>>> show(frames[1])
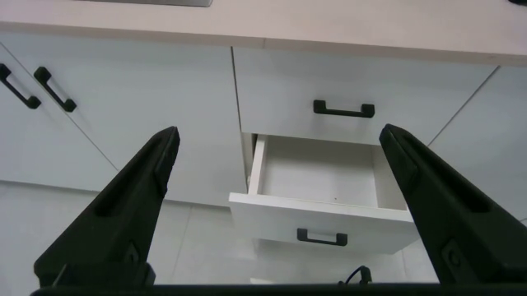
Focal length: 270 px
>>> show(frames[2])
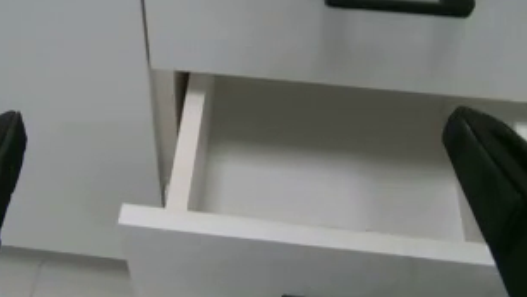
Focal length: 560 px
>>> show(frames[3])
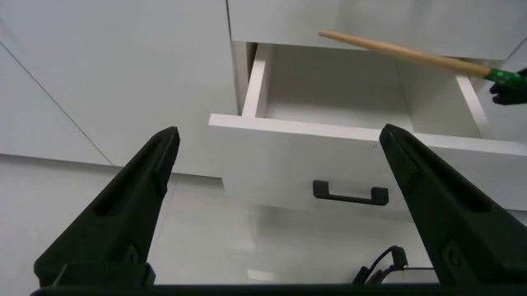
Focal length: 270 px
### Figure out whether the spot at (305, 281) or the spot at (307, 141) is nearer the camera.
the spot at (307, 141)

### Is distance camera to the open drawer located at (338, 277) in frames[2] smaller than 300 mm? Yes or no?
no

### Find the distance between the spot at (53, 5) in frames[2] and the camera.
383 mm

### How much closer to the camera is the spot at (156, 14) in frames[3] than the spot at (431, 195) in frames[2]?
369 mm

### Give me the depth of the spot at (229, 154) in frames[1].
561 mm

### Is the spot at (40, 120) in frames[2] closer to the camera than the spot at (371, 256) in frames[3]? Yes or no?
yes

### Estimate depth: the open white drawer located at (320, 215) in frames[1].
535 mm

